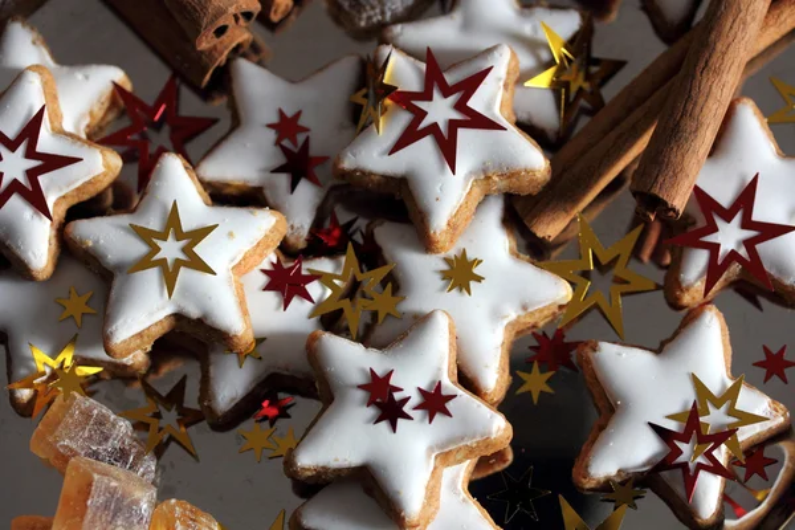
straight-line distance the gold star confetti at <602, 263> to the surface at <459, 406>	59 mm
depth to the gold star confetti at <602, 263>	360 mm
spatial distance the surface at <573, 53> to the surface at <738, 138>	46 mm
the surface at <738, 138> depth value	347 mm
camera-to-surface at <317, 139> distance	353 mm
